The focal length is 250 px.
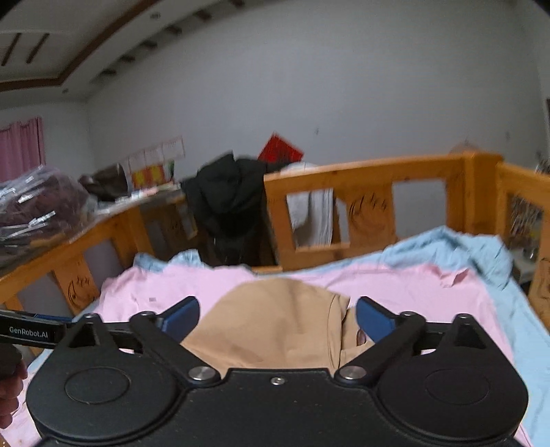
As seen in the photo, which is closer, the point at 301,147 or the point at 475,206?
the point at 475,206

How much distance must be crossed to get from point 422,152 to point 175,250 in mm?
2021

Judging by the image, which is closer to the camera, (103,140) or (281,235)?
(281,235)

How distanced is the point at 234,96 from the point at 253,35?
2.150ft

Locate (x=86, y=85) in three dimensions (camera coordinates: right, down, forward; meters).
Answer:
(-2.495, -1.955, 2.201)

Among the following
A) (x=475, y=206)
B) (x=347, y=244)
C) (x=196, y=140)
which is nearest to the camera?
(x=475, y=206)

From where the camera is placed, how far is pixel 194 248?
3.837 ft

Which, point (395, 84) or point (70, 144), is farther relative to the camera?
point (70, 144)

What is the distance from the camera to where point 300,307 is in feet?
1.322

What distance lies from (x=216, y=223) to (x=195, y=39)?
7.481ft

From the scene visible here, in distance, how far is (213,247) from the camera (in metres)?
1.055

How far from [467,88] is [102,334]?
2.578 m

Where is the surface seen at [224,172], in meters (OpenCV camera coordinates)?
(-0.208, -0.247, 0.978)

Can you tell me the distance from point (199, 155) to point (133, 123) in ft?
3.473

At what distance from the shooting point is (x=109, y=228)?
2.381ft

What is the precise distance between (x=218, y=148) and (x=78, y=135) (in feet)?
7.171

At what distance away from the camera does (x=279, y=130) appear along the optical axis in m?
2.140

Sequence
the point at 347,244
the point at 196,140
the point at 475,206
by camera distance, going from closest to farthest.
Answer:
the point at 475,206 < the point at 347,244 < the point at 196,140

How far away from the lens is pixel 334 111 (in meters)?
1.960

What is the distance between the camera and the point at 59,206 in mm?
481

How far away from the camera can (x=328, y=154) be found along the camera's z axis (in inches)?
82.91

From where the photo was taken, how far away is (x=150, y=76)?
2236mm

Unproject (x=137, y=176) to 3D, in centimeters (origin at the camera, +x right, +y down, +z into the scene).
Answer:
(-167.3, -69.4, 268.6)
